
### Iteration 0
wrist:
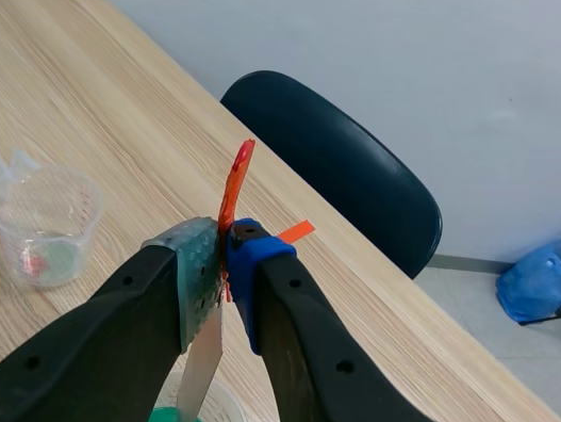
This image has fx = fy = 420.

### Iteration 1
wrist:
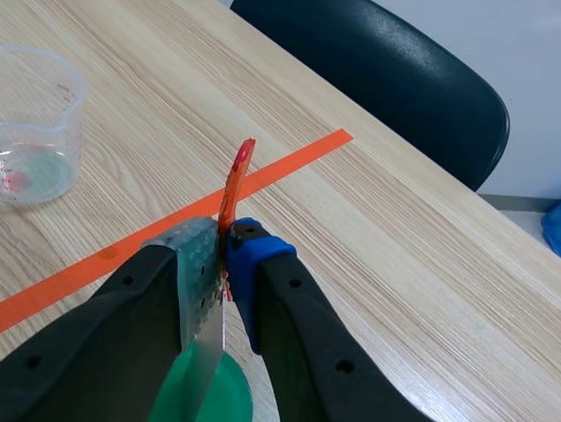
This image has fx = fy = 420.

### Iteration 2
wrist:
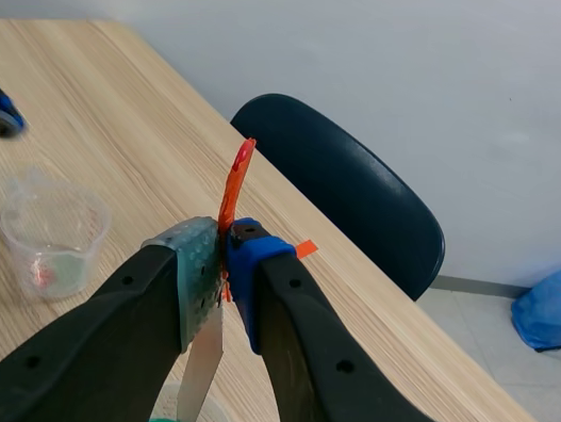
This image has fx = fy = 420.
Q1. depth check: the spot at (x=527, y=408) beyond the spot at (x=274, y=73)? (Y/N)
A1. Y

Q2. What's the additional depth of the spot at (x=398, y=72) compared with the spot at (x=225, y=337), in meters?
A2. Roughly 0.594 meters

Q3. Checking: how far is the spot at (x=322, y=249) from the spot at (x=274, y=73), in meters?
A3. Roughly 0.556 meters

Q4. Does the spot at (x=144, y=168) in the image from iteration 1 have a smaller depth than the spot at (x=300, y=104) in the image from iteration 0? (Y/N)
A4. Y

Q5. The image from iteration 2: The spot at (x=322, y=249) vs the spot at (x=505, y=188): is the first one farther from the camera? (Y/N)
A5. N

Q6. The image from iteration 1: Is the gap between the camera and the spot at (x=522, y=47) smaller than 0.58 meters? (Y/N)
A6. N

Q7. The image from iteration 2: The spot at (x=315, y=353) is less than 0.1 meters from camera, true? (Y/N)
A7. Y

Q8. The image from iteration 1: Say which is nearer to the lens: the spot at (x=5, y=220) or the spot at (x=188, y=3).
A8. The spot at (x=5, y=220)

